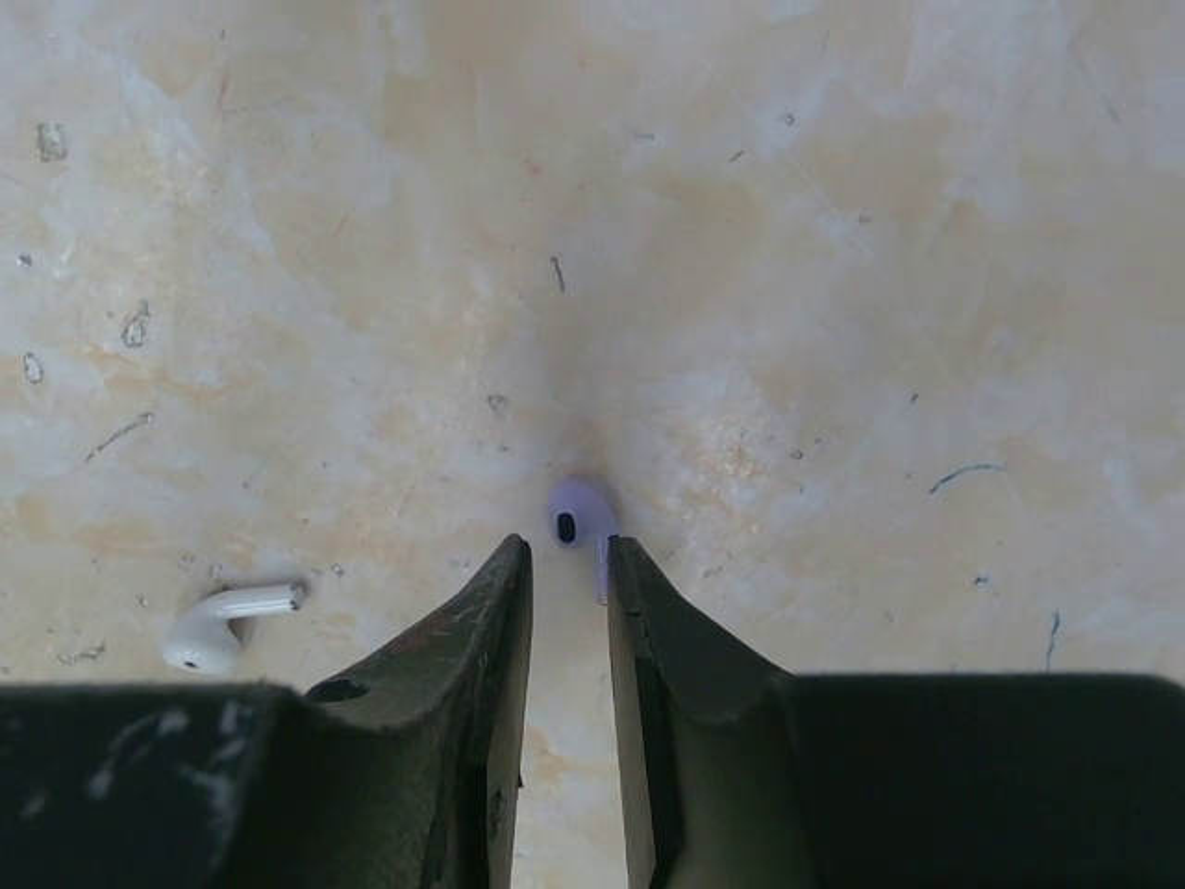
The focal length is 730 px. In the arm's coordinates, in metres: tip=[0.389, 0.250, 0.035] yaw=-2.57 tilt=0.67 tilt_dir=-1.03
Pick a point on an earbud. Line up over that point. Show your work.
Earbud: pixel (199, 639)
Spot straight below the gripper: (573, 523)
Gap right in the picture ≈ -0.084 m
Gap up in the picture ≈ -0.025 m
Picture right, in the arm's axes = (cos(yaw), sin(yaw)) = (cos(-2.57), sin(-2.57)) = (-0.841, -0.541)
Picture up, in the arm's axes = (-sin(yaw), cos(yaw)) = (0.541, -0.841)
Move = gap right × picture right + gap up × picture up = -0.084 × (-0.841, -0.541) + (-0.025) × (0.541, -0.841) = (0.057, 0.066) m
Target = tip + move = (0.389, 0.250) + (0.057, 0.066) = (0.446, 0.316) m
Distance to move = √(0.057² + 0.066²) = 0.087 m
Lined up to begin with (within 0.02 m)? 0.087 ≥ 0.02, so no
